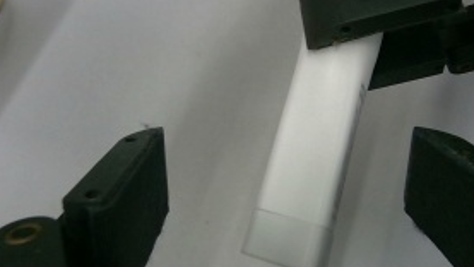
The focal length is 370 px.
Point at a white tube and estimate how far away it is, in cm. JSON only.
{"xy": [293, 221], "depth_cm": 9.1}
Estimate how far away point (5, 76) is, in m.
0.20
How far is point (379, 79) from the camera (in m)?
0.12
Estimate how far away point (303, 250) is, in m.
0.09
